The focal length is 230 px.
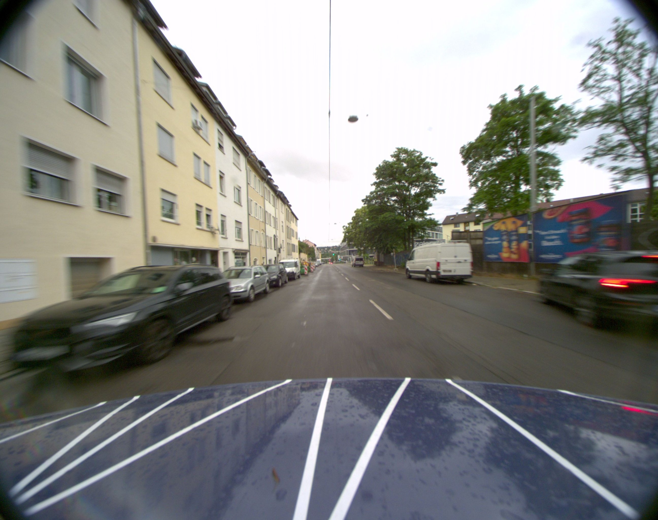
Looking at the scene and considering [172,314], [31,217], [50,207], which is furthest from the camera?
[50,207]

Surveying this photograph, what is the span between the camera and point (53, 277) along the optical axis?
638 cm

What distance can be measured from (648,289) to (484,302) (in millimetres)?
4901

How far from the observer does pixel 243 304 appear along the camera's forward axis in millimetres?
9652

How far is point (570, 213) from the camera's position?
9.87 metres

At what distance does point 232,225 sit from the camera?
19421mm

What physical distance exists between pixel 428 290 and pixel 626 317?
8.76 m

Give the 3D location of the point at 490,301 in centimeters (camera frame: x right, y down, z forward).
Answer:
(602, 147, 866)

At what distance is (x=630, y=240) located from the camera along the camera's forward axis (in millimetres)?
8003

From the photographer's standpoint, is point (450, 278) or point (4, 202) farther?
point (450, 278)

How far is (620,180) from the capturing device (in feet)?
43.0

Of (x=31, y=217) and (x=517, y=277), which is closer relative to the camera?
(x=31, y=217)

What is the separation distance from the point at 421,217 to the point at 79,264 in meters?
30.2

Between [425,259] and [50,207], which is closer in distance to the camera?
[50,207]

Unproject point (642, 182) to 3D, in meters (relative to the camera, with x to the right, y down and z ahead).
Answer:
(17.99, -4.60, 13.33)

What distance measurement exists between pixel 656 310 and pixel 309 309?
741 cm

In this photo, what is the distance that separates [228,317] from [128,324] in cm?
319

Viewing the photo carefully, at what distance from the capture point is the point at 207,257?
590 inches

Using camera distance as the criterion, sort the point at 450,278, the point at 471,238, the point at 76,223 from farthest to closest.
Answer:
the point at 471,238 → the point at 450,278 → the point at 76,223

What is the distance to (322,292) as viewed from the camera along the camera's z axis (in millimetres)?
12366

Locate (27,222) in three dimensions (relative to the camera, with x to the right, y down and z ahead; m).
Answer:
(-7.71, -1.03, 5.89)

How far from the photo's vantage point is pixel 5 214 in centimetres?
548

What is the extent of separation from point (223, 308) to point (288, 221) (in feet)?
129
